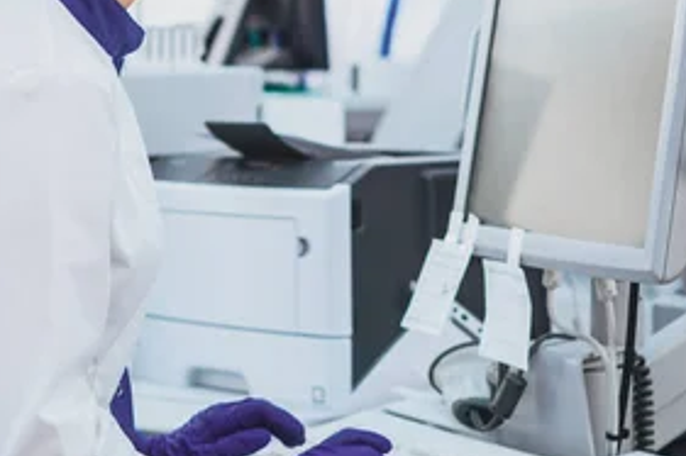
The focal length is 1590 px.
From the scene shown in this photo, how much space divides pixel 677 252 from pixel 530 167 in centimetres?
20

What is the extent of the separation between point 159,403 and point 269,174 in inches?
10.8

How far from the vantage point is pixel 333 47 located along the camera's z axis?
4.52 m

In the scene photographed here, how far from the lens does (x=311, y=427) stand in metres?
1.51

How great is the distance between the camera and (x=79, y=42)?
111cm

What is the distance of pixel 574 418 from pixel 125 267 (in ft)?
1.36

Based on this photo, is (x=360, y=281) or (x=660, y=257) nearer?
(x=660, y=257)

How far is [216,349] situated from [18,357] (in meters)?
0.69

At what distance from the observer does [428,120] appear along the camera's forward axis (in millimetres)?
2249

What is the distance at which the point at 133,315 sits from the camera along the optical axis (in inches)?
44.9

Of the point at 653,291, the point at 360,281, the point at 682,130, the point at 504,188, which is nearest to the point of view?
the point at 682,130

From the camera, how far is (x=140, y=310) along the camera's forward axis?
1.15 metres

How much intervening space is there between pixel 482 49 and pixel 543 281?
0.70ft

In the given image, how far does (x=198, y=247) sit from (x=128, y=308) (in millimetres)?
572

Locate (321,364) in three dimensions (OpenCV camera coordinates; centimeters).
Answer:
(-2, 14, 161)

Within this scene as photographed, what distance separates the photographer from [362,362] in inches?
64.8

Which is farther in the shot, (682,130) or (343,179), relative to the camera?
(343,179)

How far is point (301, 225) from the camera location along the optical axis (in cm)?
161

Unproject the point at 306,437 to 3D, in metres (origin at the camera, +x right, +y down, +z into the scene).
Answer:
(-0.03, 0.18, 1.41)

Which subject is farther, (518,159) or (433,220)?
(433,220)

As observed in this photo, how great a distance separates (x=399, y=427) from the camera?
1413mm

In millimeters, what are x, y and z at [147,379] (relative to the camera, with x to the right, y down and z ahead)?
(-217, 168, 1769)

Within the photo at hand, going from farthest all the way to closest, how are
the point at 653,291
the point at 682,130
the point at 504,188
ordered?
the point at 653,291
the point at 504,188
the point at 682,130
